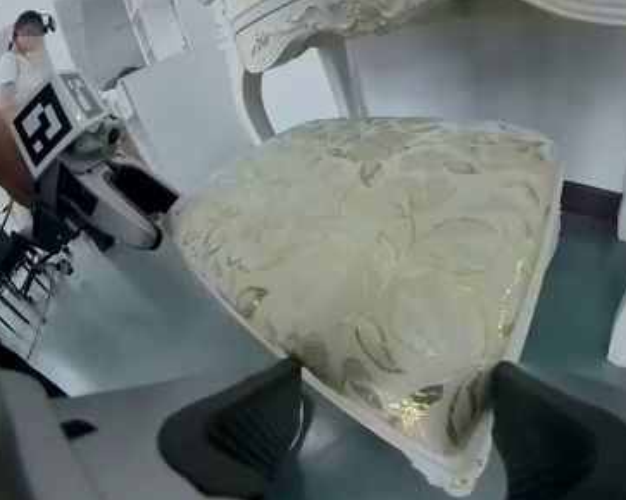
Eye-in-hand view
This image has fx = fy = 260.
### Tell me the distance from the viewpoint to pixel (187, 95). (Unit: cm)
115 cm

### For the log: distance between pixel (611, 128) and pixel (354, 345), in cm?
76 cm

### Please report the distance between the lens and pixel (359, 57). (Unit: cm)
75 cm

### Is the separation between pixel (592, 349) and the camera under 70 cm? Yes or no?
Yes

